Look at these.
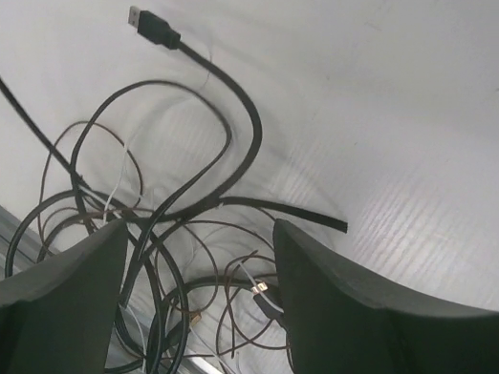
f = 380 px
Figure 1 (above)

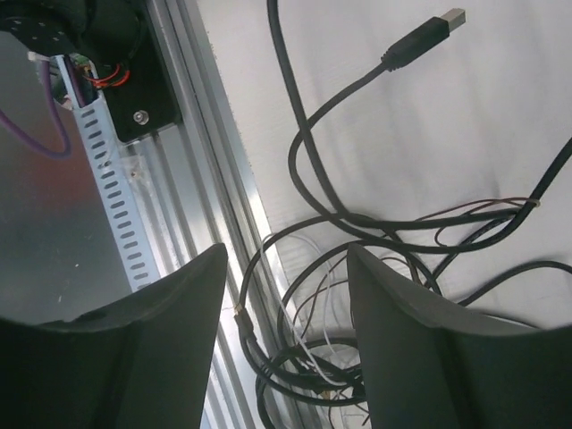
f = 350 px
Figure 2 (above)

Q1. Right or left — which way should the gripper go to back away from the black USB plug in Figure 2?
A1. Left.

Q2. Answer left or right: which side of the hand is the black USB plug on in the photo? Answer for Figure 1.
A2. Left.

